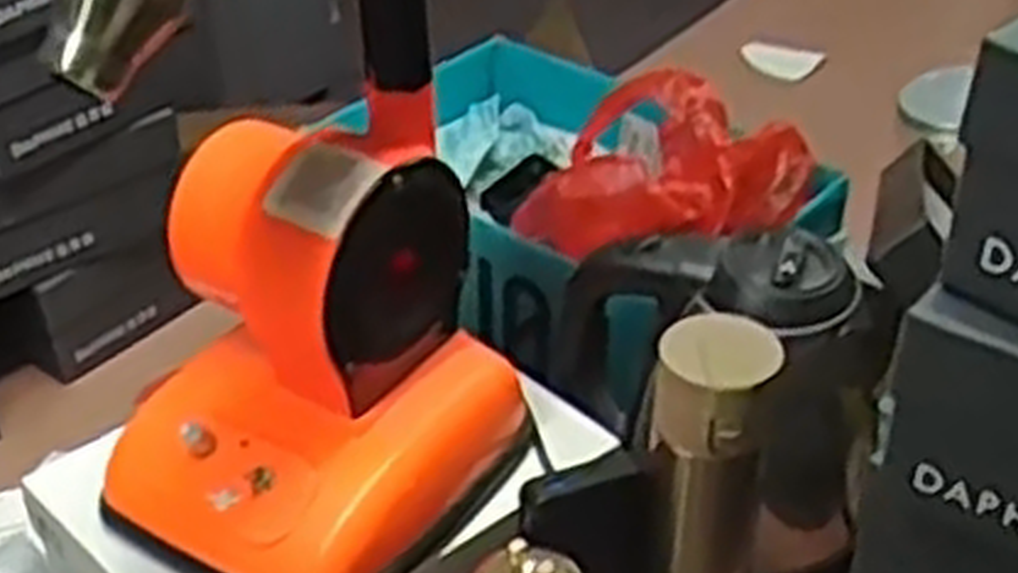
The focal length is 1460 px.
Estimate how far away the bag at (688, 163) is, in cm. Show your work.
Edges: (512, 214), (816, 165)
True span ≈ 21.0 cm
Span in the image = √((816 − 512)² + (214 − 165)²) = 308 px
Distance from the camera = focal length × true span / span in the image = 1460 × 21.0 / 308 = 99.5 cm
